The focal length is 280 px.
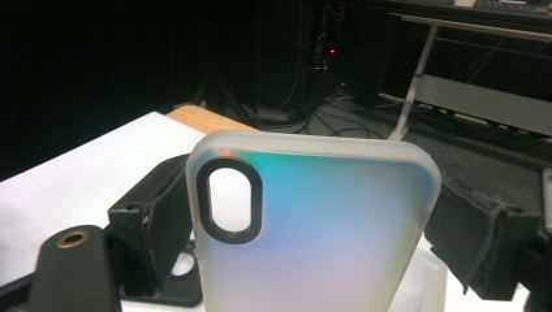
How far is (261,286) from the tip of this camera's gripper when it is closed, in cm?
4.3

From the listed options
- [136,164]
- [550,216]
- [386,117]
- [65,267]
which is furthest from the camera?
[386,117]

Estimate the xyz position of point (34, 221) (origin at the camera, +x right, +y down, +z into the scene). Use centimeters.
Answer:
(-31.5, 8.6, 36.8)

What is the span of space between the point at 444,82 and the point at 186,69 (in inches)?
52.08

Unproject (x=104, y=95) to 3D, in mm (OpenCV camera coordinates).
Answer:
(-671, -240, 1109)

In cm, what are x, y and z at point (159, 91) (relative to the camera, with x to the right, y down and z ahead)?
(-55.5, -31.1, 135.7)

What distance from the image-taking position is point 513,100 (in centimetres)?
129.3

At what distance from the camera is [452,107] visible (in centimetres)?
146.5

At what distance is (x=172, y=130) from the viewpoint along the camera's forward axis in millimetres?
551

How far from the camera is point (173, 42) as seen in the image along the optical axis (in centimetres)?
133.0

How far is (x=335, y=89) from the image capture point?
2.142 metres

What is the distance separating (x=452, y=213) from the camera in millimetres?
77

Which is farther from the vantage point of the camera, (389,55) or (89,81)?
(389,55)

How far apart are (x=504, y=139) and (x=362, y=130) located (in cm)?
85.6

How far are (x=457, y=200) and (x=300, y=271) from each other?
0.158 feet

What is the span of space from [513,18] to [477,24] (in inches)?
3.22

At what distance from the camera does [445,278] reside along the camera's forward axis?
24.3cm

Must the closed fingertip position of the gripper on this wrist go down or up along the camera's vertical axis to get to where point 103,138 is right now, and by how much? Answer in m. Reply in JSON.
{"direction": "up", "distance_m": 0.041}

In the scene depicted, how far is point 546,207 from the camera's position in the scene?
4.095 feet

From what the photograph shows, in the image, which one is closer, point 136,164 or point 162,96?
point 136,164

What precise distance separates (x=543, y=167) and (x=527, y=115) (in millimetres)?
426

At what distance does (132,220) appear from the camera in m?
0.064

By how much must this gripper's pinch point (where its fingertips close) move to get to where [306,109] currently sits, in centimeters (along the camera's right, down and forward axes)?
(19.6, -30.7, 170.9)

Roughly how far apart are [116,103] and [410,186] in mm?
1318

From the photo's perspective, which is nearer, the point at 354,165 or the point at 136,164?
the point at 354,165

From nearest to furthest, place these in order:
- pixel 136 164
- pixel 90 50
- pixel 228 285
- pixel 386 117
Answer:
pixel 228 285
pixel 136 164
pixel 90 50
pixel 386 117

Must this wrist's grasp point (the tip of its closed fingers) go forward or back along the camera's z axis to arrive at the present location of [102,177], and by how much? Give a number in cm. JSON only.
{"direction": "forward", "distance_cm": 32.7}
